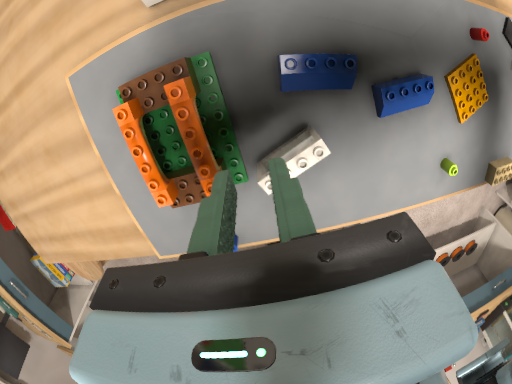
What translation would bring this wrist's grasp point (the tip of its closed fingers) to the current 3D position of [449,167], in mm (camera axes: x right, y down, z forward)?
(234, -19, 52)

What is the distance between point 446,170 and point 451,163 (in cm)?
1.1

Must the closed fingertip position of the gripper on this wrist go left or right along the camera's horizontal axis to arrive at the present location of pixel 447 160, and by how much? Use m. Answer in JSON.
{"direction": "right", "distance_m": 0.238}

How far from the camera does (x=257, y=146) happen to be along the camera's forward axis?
0.213m

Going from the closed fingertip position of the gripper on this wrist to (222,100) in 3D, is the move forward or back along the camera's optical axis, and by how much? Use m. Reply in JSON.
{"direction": "forward", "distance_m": 0.031}

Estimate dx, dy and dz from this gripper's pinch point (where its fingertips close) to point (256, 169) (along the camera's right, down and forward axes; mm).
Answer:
(3, -12, 74)

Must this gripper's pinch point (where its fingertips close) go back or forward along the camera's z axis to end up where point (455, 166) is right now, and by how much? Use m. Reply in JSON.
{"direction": "forward", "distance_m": 0.049}

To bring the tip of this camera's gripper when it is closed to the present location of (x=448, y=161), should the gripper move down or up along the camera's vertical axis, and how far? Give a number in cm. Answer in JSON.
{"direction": "up", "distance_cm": 2.7}

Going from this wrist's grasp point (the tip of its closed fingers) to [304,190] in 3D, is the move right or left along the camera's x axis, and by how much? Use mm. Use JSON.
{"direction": "right", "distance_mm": 54}

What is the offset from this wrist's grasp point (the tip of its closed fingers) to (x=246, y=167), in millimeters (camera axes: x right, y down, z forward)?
(-7, -14, 72)

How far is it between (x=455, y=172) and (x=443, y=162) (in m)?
0.020

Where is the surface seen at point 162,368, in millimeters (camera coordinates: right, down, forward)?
(-22, 41, 39)

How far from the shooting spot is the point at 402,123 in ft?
0.645

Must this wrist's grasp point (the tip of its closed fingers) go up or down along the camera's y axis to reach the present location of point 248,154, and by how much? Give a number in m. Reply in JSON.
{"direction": "up", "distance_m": 0.026}

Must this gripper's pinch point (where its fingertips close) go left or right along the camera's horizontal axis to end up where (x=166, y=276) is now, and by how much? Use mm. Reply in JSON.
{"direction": "left", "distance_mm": 25}

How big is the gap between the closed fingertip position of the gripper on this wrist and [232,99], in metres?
0.081

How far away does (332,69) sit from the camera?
157 millimetres

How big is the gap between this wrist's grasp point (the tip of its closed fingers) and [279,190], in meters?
0.043

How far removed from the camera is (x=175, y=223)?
263mm
